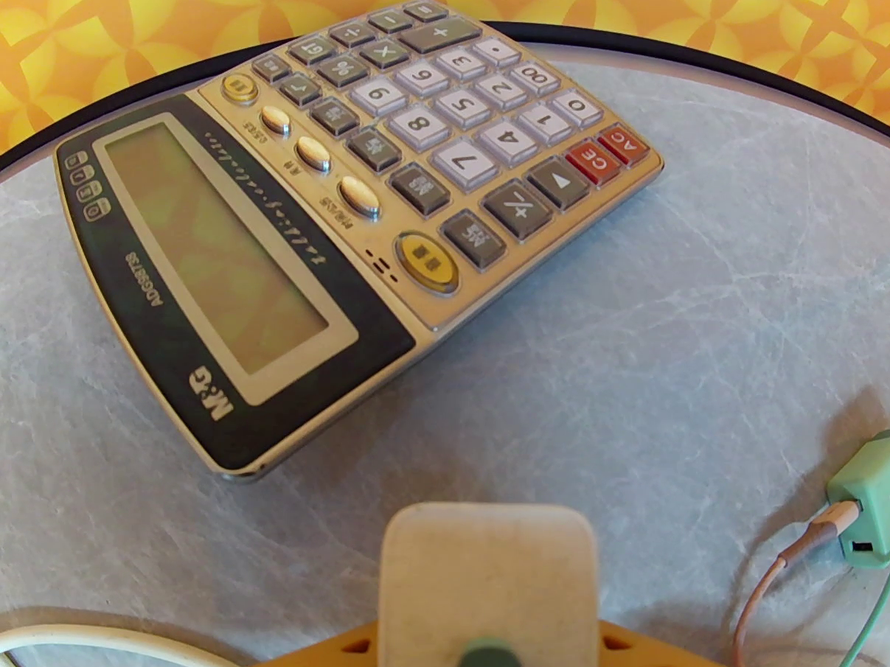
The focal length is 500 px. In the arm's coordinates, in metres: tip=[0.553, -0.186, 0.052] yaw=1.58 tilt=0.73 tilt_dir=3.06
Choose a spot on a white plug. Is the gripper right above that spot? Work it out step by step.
White plug: pixel (487, 584)
Going straight down, the gripper lands at: (446, 618)
Error right in the picture: about 0.002 m
Error up in the picture: about 0.012 m
Picture right, in the arm's axes = (cos(yaw), sin(yaw)) = (cos(1.58), sin(1.58)) = (-0.009, 1.000)
Picture up, in the arm's axes = (-sin(yaw), cos(yaw)) = (-1.000, -0.009)
Move = error right * picture right + error up * picture up = 0.002 * (-0.009, 1.000) + 0.012 * (-1.000, -0.009) = (-0.012, 0.002) m
Goal = tip + move = (0.553, -0.186) + (-0.012, 0.002) = (0.541, -0.184) m
Length of the move = sqrt((-0.012)^2 + 0.002^2) = 0.012 m
Lined up (within 0.02 m)? 0.012 < 0.02, so yes
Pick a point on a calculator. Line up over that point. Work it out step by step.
Calculator: pixel (354, 215)
Going straight down, the gripper lands at: (446, 618)
Error right in the picture: about -0.025 m
Error up in the picture: about 0.097 m
Picture right, in the arm's axes = (cos(yaw), sin(yaw)) = (cos(1.58), sin(1.58)) = (-0.009, 1.000)
Picture up, in the arm's axes = (-sin(yaw), cos(yaw)) = (-1.000, -0.009)
Move = error right * picture right + error up * picture up = -0.025 * (-0.009, 1.000) + 0.097 * (-1.000, -0.009) = (-0.097, -0.026) m
Goal = tip + move = (0.553, -0.186) + (-0.097, -0.026) = (0.456, -0.212) m
Length of the move = sqrt((-0.097)^2 + (-0.026)^2) = 0.100 m
Lined up before the move (within 0.02 m)? 0.100 >= 0.02, so no
